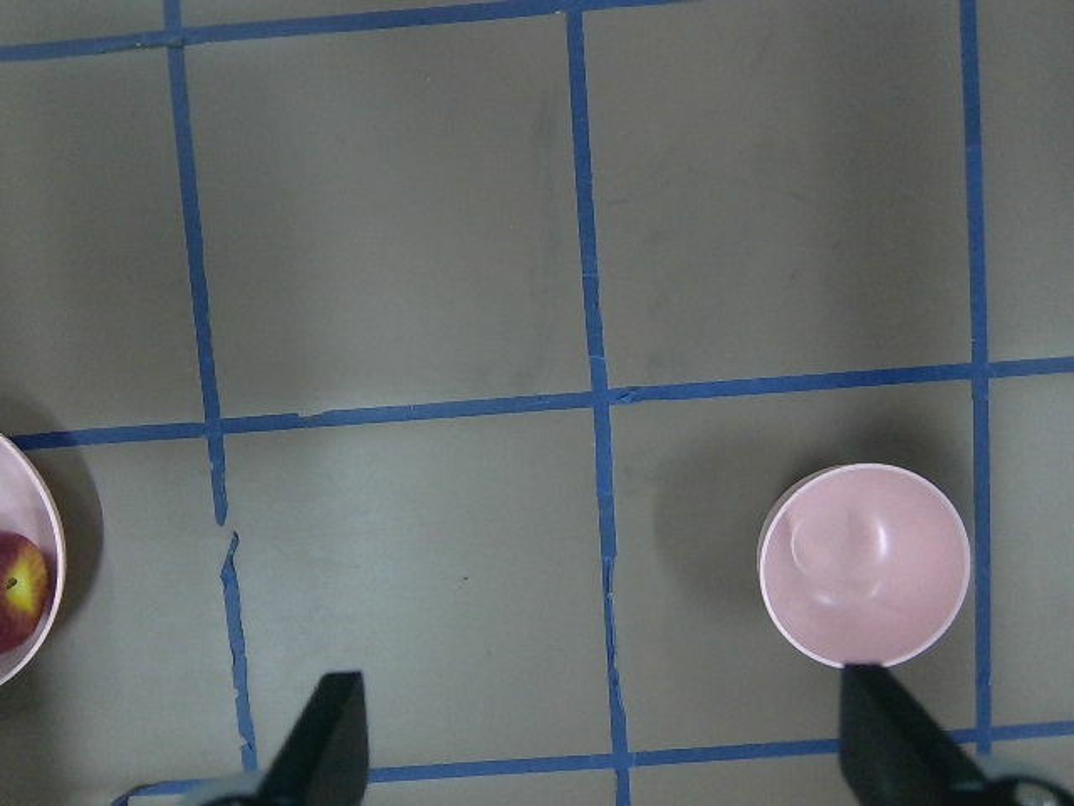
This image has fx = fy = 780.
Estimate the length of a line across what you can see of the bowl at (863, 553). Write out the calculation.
Actual size ≈ 11.6 cm
Edges: (759, 565), (969, 565)
Apparent size = 969 − 759 = 210 px
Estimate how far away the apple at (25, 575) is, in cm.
47.4
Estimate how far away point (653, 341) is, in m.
0.483
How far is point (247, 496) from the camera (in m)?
0.495
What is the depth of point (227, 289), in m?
0.484
